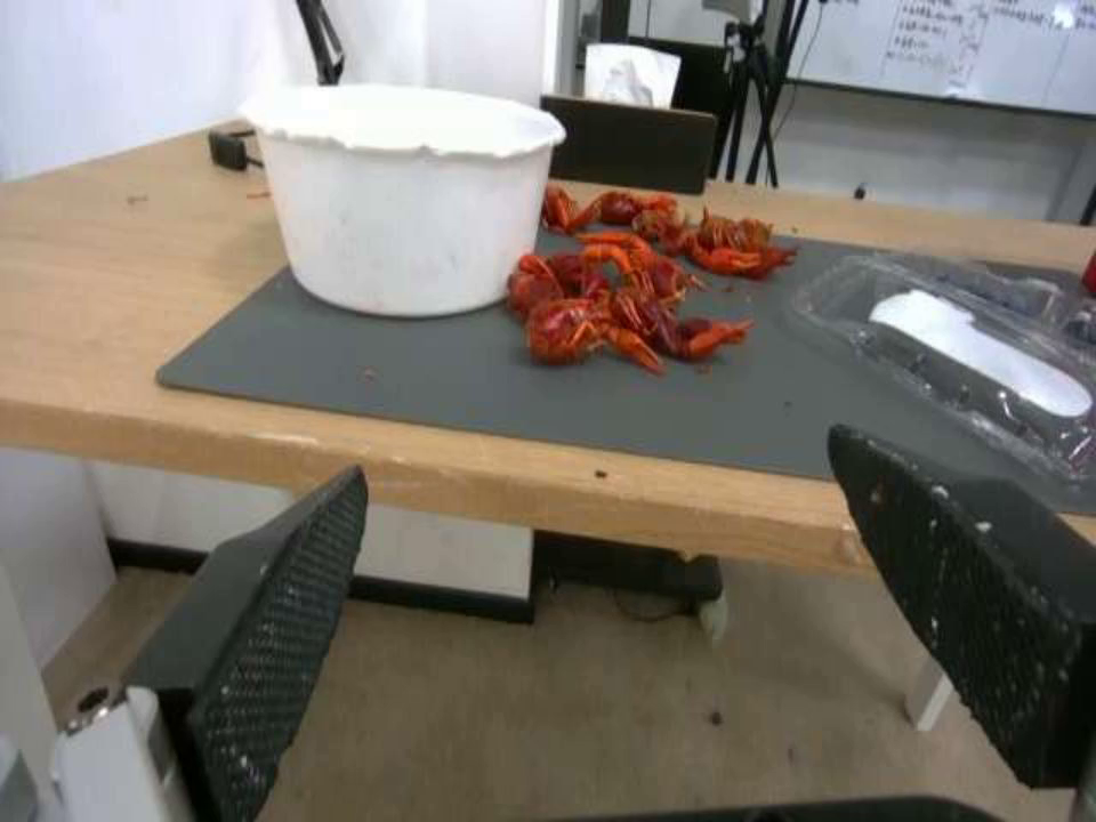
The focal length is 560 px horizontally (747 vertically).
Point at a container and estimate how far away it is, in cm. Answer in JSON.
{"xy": [409, 190], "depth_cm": 33.0}
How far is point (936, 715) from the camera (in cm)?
110.7
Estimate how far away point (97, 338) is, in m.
0.326
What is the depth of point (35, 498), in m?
0.981
